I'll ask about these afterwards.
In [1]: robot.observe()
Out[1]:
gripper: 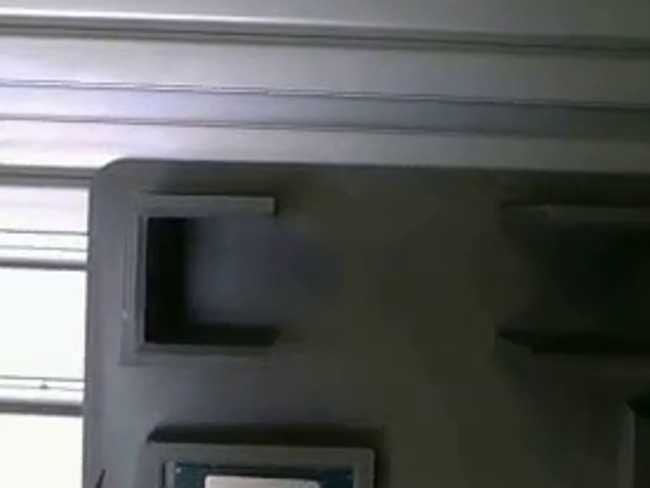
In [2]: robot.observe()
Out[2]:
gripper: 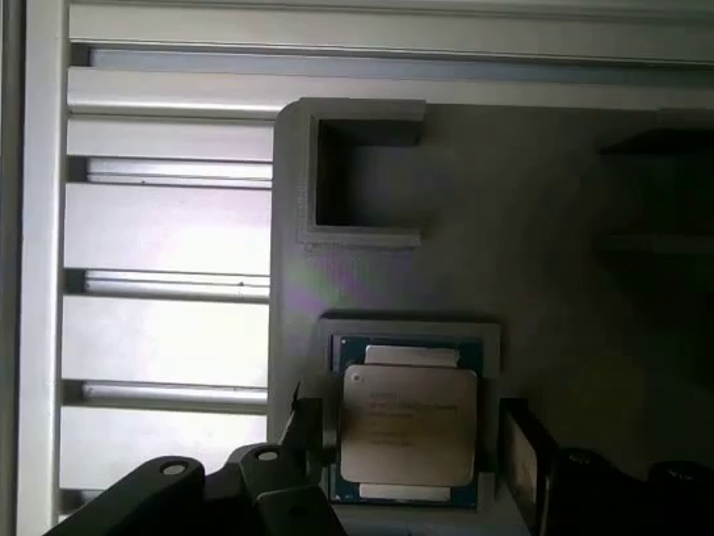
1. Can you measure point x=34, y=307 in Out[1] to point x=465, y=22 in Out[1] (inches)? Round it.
5
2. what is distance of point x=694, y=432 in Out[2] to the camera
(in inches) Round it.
7
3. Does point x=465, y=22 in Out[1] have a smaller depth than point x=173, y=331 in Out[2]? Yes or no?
no
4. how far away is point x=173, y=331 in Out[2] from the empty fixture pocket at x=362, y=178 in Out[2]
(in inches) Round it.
3
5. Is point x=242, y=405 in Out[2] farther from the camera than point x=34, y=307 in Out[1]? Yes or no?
no
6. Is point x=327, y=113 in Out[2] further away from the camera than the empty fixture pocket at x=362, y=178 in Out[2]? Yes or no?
no
